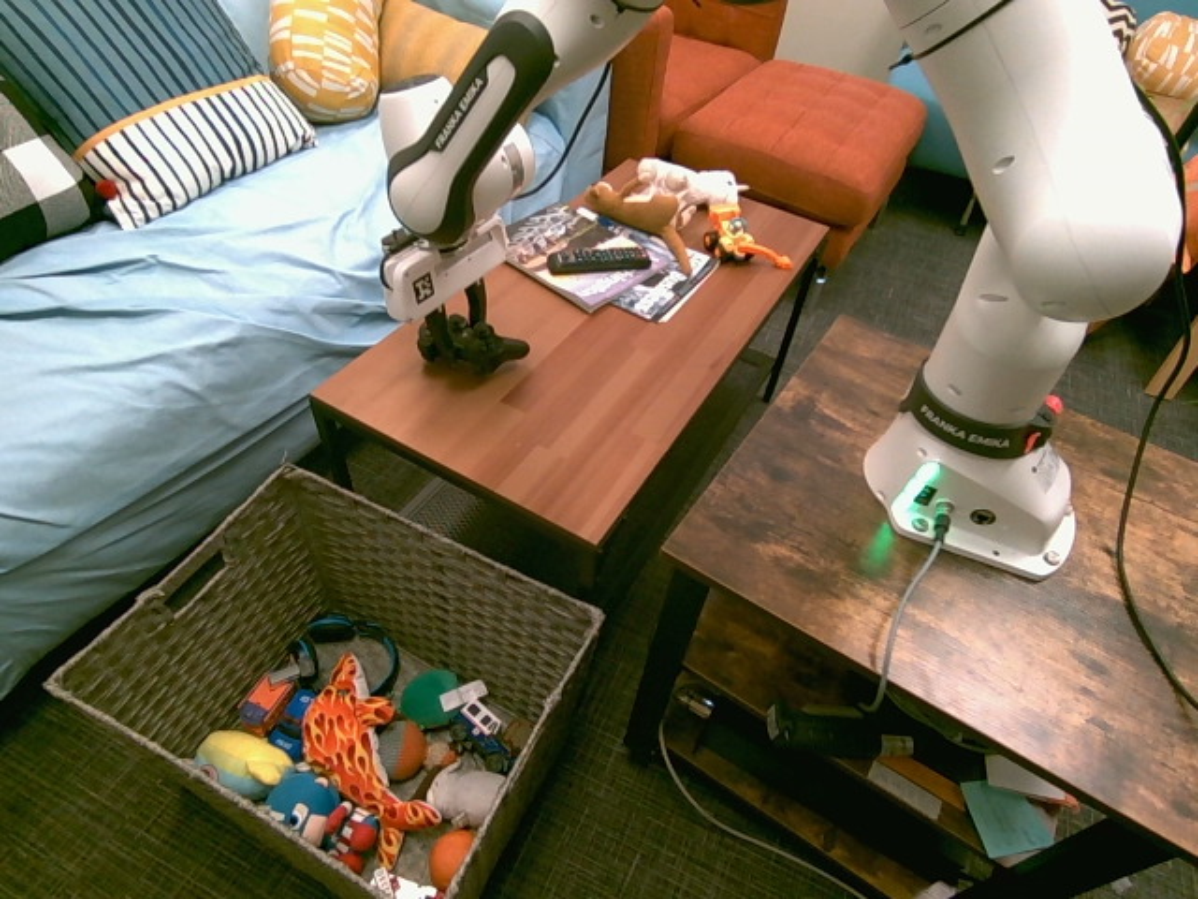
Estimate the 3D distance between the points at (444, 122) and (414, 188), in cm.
7.3
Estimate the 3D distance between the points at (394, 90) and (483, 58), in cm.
19.6
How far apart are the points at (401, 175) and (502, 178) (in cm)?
10.5
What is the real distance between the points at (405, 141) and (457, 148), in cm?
14.8
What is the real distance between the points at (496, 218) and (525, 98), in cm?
31.7
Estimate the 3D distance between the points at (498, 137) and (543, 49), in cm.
8.7
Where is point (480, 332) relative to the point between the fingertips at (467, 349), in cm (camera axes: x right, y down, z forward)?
1.8, -2.4, 0.2
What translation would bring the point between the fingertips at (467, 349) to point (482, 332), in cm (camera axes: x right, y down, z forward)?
2.1, -2.3, -0.1
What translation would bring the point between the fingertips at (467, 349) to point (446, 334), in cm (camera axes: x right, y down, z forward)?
-1.6, -1.1, -6.2
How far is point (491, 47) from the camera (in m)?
0.625
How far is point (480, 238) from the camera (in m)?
0.952
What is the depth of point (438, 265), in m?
0.908
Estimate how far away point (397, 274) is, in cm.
86.1
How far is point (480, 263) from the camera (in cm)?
96.4
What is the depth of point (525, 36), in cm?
61.0
